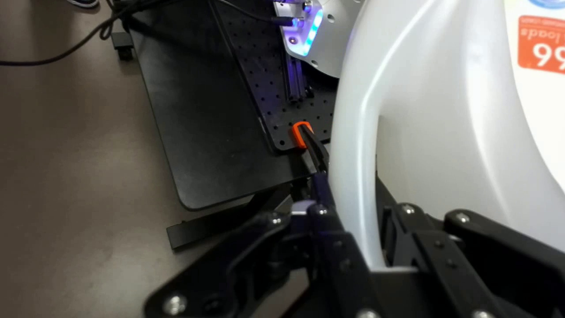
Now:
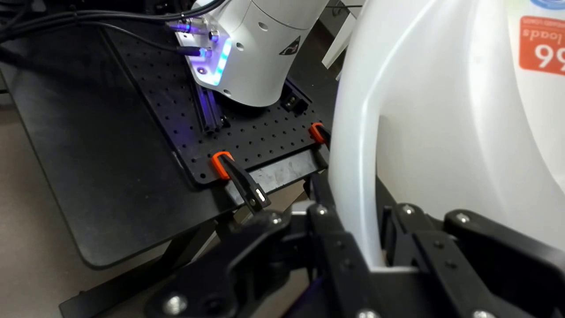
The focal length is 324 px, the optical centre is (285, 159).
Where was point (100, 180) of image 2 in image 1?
[198, 137]
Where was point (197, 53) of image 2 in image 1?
[290, 23]
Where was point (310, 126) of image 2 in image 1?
hidden
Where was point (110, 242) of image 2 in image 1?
[201, 190]
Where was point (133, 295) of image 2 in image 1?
[222, 232]
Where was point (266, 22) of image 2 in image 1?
out of view
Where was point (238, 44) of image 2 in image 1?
[329, 16]
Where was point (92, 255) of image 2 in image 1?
[186, 198]
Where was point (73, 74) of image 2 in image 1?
[184, 42]
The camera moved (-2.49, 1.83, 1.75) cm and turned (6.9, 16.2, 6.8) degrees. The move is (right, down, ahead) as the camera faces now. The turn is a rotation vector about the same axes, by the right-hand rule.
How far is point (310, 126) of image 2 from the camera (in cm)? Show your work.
In image 1: hidden, so can't triangulate
Depth: about 58.7 cm
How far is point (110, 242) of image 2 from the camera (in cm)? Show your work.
In image 1: (201, 190)
Lens distortion: small
With the camera's turn undone = (201, 190) rotated by (-6.9, -16.2, -6.8) degrees = (97, 254)
Parallax in x = 97 - 110 = -13 px
Pixels from centre = 97 - 285 = -188 px
Depth = (focal length * move right - pixels from centre * move ahead) / parallax = (324 * (-2.49) - (-188) * 1.75) / (-13) = (-806.76 - (-329)) / (-13) = -477.76 / (-13) = 36.8 cm
